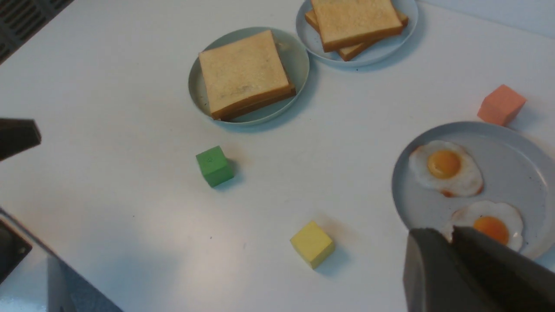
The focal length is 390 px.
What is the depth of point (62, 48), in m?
0.742
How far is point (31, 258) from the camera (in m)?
0.526
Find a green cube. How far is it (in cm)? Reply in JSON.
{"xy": [217, 170], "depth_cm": 50.6}
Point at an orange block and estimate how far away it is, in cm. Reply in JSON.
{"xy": [504, 102], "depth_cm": 47.9}
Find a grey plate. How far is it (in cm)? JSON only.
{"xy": [515, 165], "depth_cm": 47.1}
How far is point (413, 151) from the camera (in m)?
0.493
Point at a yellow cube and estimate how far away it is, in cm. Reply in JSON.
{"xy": [313, 244], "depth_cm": 43.5}
